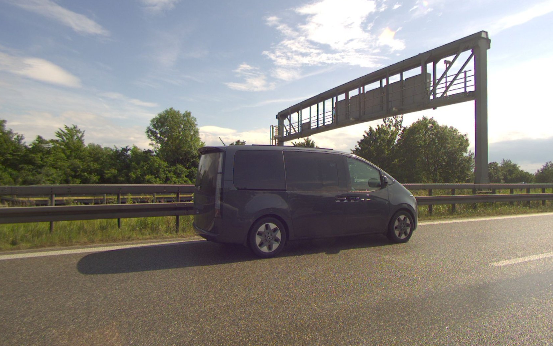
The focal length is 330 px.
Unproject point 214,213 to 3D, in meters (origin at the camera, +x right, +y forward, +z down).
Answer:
(-1.02, 5.33, 0.64)

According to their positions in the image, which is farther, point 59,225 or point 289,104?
point 289,104

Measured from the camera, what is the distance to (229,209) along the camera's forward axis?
5.40m

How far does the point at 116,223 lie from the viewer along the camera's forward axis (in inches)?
292

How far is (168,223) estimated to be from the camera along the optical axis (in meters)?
8.42

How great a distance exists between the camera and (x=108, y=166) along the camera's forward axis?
98.6ft

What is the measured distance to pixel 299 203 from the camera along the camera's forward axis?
19.9ft

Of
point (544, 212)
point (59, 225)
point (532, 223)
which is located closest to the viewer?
point (59, 225)

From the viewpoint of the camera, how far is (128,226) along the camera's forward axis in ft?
26.0

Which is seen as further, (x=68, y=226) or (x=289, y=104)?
(x=289, y=104)

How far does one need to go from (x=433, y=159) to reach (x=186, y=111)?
4045cm

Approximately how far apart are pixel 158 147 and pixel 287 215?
31451mm

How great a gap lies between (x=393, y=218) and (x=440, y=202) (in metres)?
7.81

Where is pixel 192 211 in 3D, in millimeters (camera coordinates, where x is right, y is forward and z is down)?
(-1358, 5247, 593)

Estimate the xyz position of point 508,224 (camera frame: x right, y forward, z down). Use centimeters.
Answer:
(664, 948, 143)

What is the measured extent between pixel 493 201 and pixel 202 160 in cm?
1419

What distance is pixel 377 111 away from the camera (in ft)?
67.8

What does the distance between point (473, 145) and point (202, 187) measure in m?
14.7

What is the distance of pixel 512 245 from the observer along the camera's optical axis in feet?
21.9

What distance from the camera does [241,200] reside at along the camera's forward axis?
5.56m

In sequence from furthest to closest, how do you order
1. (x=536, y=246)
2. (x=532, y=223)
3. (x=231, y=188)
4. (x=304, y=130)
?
(x=304, y=130) > (x=532, y=223) > (x=536, y=246) > (x=231, y=188)

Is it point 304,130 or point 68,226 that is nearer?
point 68,226

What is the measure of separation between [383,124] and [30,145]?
1603 inches
